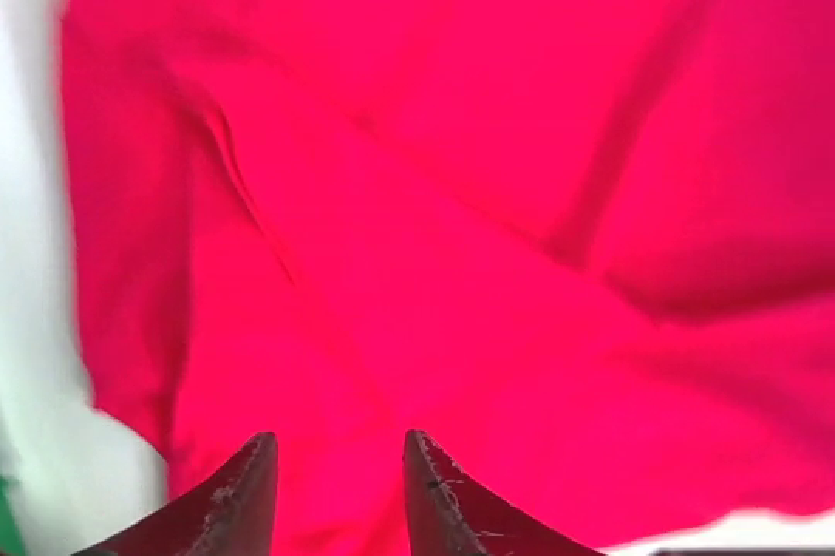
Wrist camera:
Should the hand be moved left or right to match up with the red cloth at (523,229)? right
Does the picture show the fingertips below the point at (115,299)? yes
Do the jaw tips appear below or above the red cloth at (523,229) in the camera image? below
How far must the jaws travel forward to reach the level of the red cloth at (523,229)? about 5 in
